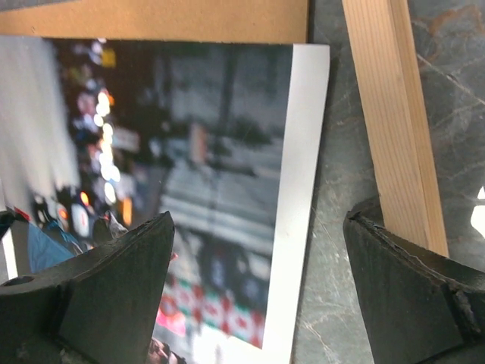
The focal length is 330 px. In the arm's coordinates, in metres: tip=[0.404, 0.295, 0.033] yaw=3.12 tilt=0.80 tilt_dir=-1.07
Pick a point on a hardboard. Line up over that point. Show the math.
Hardboard: pixel (195, 20)
Spot straight below the gripper: (277, 208)
Error right in the image ≈ -0.044 m
Error up in the image ≈ 0.093 m
Image right, in the arm's axes = (cos(yaw), sin(yaw)) = (cos(3.12), sin(3.12)) = (-1.000, 0.022)
Image up, in the arm's axes = (-sin(yaw), cos(yaw)) = (-0.022, -1.000)
Move = error right × image right + error up × image up = -0.044 × (-1.000, 0.022) + 0.093 × (-0.022, -1.000) = (0.042, -0.094) m
New position = tip + move = (0.404, 0.295) + (0.042, -0.094) = (0.446, 0.201) m
Distance to move = √(0.042² + (-0.094)²) = 0.103 m
Lined up before the move (within 0.02 m)? 0.103 ≥ 0.02, so no
